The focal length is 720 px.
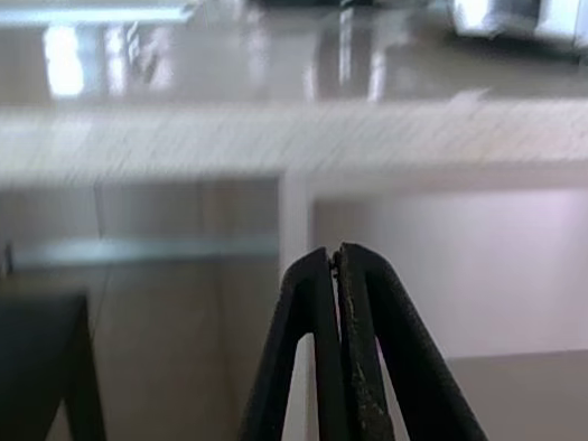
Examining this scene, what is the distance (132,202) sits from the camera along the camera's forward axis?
239.6 centimetres

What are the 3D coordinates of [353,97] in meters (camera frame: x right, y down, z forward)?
(0.035, -0.070, 0.431)

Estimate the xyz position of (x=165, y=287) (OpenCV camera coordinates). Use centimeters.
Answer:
(-39.9, 21.1, 224.3)

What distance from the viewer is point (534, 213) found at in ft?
2.83

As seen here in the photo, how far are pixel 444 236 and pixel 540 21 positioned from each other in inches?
13.14

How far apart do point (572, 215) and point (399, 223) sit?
21.5 centimetres

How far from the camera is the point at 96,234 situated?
2419 mm

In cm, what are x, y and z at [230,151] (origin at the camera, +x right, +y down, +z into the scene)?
(-3.7, -3.9, 42.6)

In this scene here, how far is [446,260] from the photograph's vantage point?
0.86 metres

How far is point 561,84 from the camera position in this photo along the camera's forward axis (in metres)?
0.48

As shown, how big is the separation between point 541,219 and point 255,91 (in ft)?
1.73

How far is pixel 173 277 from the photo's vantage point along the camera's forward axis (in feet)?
7.60

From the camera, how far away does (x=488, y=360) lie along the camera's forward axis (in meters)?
0.90

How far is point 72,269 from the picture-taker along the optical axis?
2.38m

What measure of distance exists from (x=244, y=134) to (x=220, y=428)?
1237 mm

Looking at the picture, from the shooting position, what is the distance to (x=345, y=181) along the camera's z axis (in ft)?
1.46

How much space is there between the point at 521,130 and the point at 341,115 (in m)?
0.11
